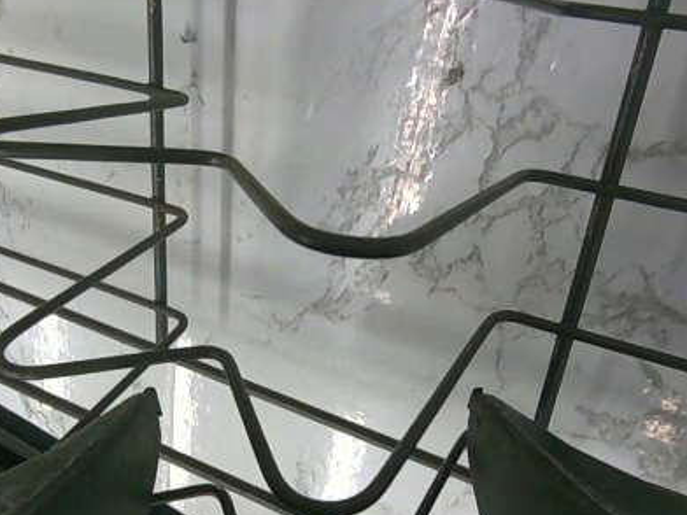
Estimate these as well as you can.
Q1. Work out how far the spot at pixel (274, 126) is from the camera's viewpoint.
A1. 7 inches

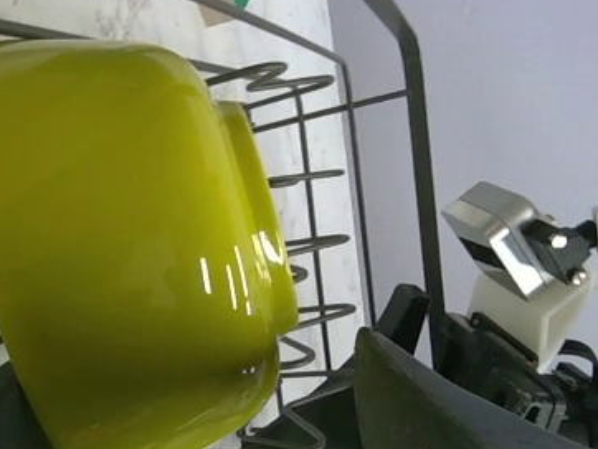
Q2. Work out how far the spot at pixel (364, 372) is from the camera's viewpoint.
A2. 5 inches

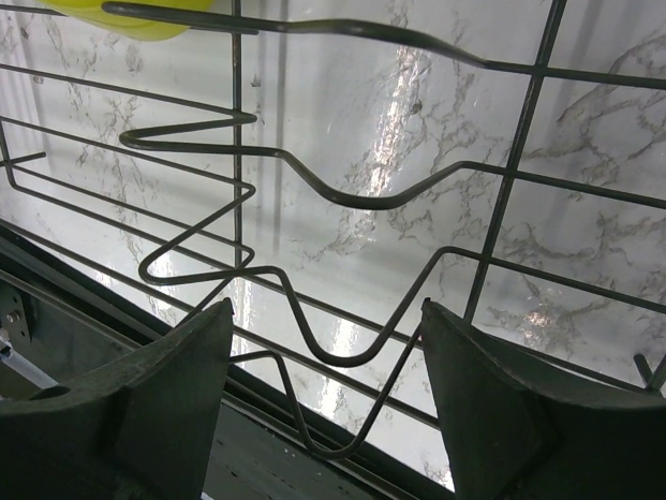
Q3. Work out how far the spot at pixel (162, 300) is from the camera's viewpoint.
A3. 11 inches

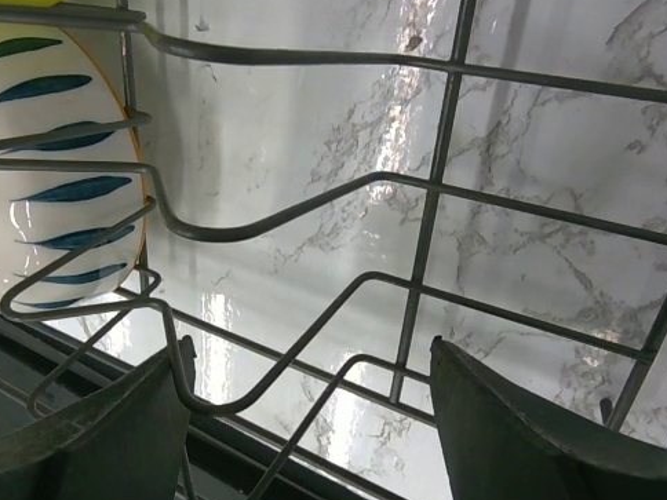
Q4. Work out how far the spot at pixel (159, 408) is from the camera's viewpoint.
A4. 4 inches

